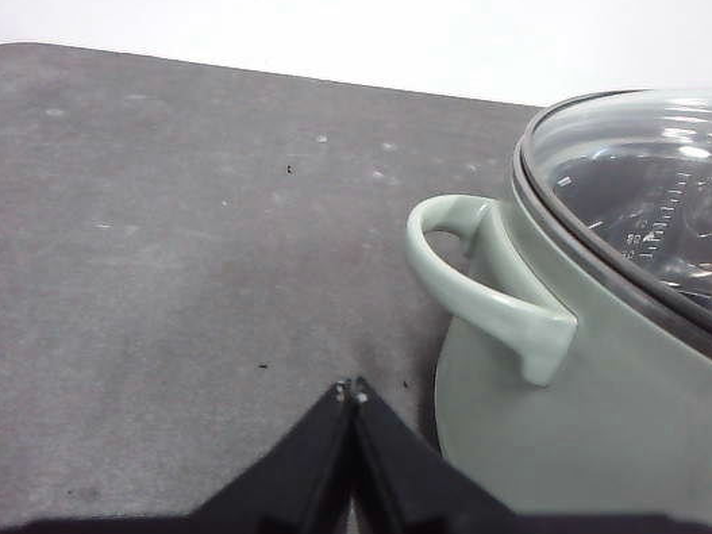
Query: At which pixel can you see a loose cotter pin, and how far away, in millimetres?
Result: loose cotter pin not found
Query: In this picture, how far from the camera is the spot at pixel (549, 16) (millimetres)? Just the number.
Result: 727
